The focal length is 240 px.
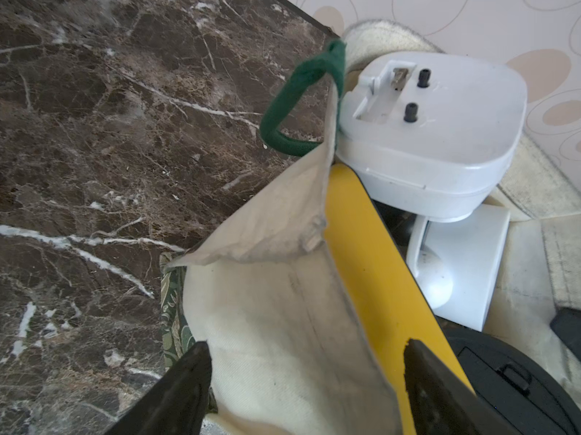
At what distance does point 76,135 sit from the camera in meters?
0.257

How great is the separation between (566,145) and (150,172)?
75.1cm

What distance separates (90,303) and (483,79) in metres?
0.339

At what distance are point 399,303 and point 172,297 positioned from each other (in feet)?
0.742

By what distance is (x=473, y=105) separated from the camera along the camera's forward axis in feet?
0.386

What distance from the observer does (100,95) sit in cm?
27.0

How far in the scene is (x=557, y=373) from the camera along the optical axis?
0.489 ft

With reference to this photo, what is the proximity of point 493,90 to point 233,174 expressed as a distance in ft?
0.819

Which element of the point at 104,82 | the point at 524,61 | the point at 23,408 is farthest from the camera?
the point at 524,61

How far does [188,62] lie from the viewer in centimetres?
30.7

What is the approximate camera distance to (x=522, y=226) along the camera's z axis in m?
0.160

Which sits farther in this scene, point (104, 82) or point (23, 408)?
point (104, 82)

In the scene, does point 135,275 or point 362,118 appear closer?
point 362,118

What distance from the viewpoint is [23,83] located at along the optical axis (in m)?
0.251

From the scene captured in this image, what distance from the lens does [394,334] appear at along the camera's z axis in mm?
102

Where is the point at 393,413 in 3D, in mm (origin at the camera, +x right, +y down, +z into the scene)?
(36, 63, 81)

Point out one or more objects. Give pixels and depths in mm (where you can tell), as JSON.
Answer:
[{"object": "white square clock", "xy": [432, 124], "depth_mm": 117}, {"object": "bag wall", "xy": [282, 320]}, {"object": "yellow-and-black clock", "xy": [368, 263], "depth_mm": 109}]

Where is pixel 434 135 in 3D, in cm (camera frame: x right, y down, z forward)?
(7.1, -3.8, 11.4)
